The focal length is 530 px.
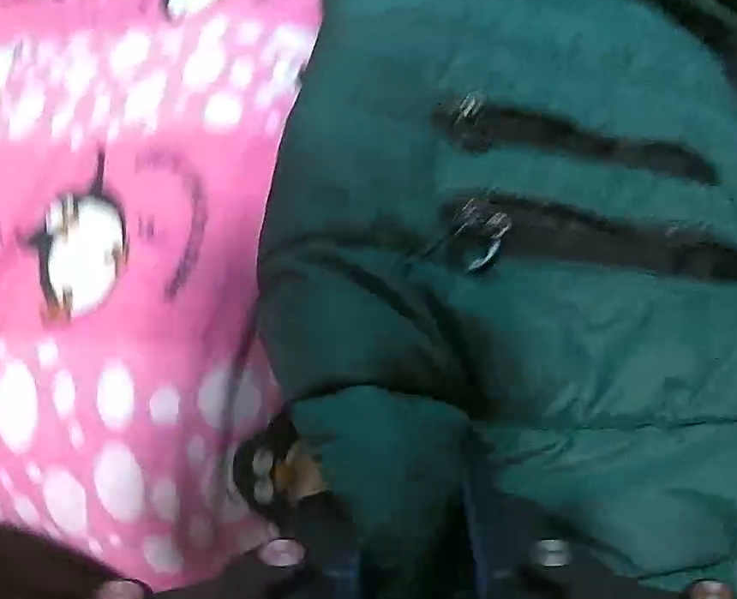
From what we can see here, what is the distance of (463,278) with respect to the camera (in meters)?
0.133

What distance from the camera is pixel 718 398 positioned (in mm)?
123

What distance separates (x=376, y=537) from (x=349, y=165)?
0.316 ft

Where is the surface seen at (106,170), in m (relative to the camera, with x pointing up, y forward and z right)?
(0.045, 0.163, -0.090)

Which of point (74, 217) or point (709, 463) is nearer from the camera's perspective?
point (709, 463)

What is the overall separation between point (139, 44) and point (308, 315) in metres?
0.165

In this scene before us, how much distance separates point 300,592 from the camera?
0.072 meters

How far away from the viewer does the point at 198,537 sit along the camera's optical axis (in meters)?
0.137

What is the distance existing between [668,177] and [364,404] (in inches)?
5.37

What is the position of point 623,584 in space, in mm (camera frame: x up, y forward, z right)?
(-44, 67, 39)

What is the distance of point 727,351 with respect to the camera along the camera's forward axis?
0.128m

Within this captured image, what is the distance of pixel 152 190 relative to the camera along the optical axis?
15.8 centimetres

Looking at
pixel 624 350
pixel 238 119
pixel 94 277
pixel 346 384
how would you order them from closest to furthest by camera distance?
pixel 346 384 → pixel 624 350 → pixel 94 277 → pixel 238 119

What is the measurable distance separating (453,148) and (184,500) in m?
0.129

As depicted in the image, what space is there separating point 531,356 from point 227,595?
0.089 meters

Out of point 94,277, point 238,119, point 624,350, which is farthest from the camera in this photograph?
point 238,119

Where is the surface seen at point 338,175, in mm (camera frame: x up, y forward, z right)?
(34, 141, -9)

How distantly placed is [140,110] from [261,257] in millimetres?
96

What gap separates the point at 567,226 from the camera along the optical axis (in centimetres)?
14.5

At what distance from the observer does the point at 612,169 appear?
0.159 m

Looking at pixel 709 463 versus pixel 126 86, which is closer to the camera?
pixel 709 463

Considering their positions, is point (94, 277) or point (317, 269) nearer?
point (317, 269)

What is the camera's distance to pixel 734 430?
12.0 centimetres
